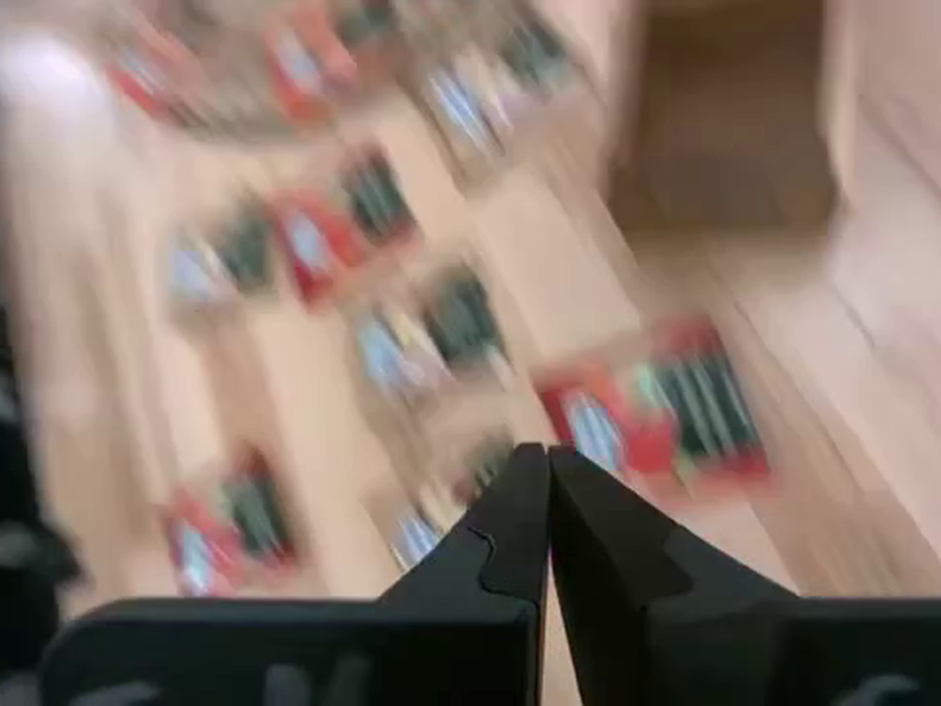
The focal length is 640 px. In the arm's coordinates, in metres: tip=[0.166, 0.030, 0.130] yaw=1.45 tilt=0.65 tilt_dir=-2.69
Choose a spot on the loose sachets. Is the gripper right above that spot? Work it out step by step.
Loose sachets: at (659, 408)
Spot straight below the gripper: (661, 467)
Error right in the picture ≈ 0.000 m
Error up in the picture ≈ 0.022 m
Picture right, in the arm's axes = (cos(yaw), sin(yaw)) = (cos(1.45), sin(1.45)) = (0.121, 0.993)
Picture up, in the arm's axes = (-sin(yaw), cos(yaw)) = (-0.993, 0.121)
Move = error right × picture right + error up × picture up = 0.000 × (0.121, 0.993) + 0.022 × (-0.993, 0.121) = (-0.022, 0.003) m
Goal = tip + move = (0.166, 0.030) + (-0.022, 0.003) = (0.144, 0.033) m
Distance to move = √((-0.022)² + 0.003²) = 0.022 m
Lined up (within 0.02 m)? 0.022 ≥ 0.02, so no
